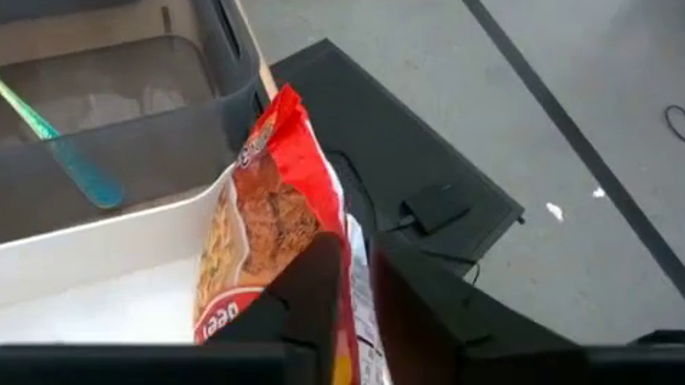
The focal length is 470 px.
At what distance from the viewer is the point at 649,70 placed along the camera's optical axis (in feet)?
5.789

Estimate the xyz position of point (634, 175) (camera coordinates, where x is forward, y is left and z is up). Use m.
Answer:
(1.498, -0.904, 0.056)

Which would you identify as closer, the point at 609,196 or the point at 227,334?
the point at 227,334

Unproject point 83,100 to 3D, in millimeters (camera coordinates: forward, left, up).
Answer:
(280, 165, 58)

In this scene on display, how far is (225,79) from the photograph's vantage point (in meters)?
0.264

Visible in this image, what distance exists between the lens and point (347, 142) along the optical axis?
29.21 inches

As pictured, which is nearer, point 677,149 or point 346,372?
point 346,372

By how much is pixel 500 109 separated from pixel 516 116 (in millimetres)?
55

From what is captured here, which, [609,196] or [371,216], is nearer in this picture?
[371,216]

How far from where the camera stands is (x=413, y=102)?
4.837 ft

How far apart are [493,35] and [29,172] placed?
1.759 metres

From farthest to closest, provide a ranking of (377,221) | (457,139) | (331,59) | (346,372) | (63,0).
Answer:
(457,139), (331,59), (377,221), (63,0), (346,372)

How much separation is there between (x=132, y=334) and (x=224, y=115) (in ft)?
0.376

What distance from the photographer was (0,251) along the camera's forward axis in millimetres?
173

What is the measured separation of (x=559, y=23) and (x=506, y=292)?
45.85 inches

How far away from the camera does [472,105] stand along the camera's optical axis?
1515 mm

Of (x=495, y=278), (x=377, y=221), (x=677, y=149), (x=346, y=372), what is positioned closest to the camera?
(x=346, y=372)

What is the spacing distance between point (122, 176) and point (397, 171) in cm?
54.2

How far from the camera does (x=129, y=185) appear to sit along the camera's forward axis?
0.238 metres

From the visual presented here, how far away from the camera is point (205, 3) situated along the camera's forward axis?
25.8 cm

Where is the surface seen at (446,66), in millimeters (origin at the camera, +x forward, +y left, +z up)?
(1579, -350, 429)

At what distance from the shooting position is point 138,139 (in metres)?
0.211

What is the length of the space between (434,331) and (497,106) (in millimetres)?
1573
